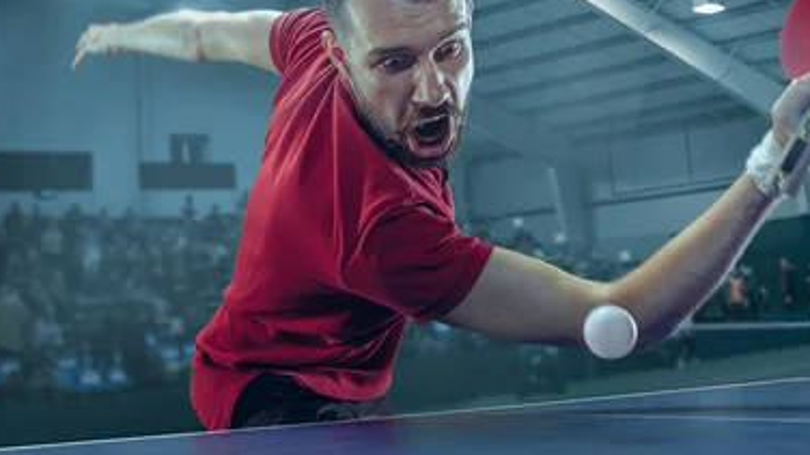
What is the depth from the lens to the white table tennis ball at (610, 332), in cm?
161.9
